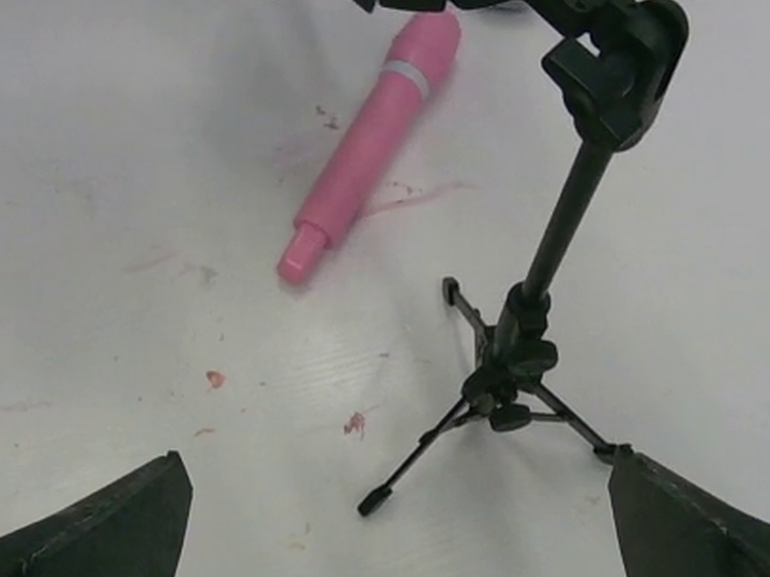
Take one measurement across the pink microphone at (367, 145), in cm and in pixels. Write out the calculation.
Actual size ≈ 3.6 cm
Edges: (346, 132), (391, 160)
Size in pixels = sqrt((391 - 346)^2 + (160 - 132)^2) = 53 px
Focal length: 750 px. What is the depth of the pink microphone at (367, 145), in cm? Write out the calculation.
Distance from the camera = focal length * actual size / size in pixels = 750 * 3.6 / 53 = 50.9 cm
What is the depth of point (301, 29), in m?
0.572
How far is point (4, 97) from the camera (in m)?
0.530
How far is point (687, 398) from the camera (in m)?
0.487
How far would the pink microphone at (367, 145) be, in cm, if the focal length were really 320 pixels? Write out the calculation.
Distance from the camera = focal length * actual size / size in pixels = 320 * 3.6 / 53 = 21.7 cm
